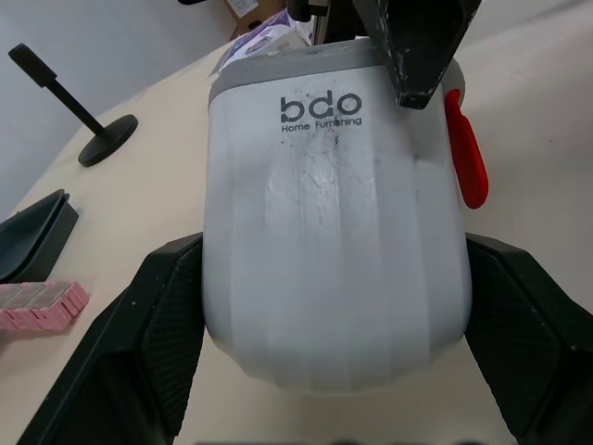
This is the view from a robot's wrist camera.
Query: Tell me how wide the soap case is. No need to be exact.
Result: about 6 cm
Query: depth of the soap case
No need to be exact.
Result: about 7 cm
